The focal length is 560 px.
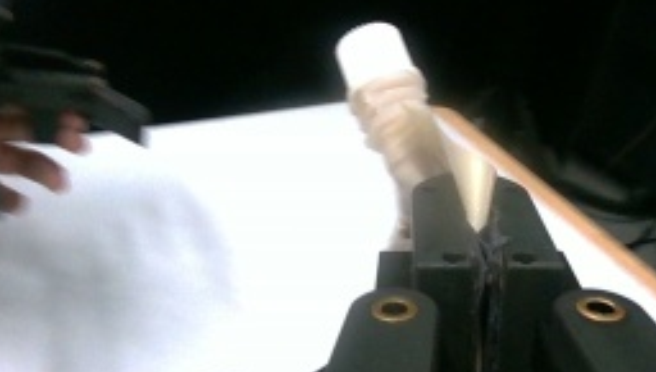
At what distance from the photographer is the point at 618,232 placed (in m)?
1.522

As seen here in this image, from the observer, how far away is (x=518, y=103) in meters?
1.610

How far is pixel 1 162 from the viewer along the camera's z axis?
1.310ft

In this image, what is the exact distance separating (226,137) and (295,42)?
702 mm

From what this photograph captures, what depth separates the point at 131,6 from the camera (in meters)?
1.124

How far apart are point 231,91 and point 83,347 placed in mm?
942

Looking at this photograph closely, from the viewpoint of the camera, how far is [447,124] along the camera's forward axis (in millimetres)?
715

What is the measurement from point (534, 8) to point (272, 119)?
1102 millimetres

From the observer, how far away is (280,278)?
0.471 m

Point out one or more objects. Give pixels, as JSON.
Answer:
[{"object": "white screw cap", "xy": [380, 57]}]

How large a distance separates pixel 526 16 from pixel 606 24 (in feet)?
0.700

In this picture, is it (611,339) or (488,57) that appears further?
(488,57)

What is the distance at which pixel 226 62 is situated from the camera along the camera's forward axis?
125.8cm

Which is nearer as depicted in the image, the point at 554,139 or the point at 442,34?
the point at 442,34

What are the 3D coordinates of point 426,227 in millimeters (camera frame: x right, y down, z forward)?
(16, 7, 88)

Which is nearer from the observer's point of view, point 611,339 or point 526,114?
point 611,339

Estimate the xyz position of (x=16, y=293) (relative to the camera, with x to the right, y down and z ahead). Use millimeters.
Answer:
(-230, 81, 451)

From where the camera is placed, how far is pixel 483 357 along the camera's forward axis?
0.083 meters
